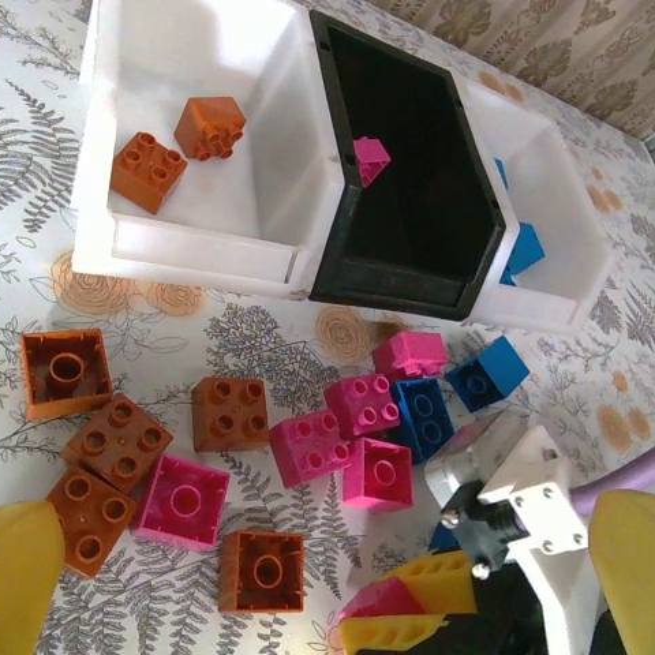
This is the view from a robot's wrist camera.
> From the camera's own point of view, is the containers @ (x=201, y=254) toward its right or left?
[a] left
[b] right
[a]
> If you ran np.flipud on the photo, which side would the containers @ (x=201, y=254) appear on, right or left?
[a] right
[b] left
[b]
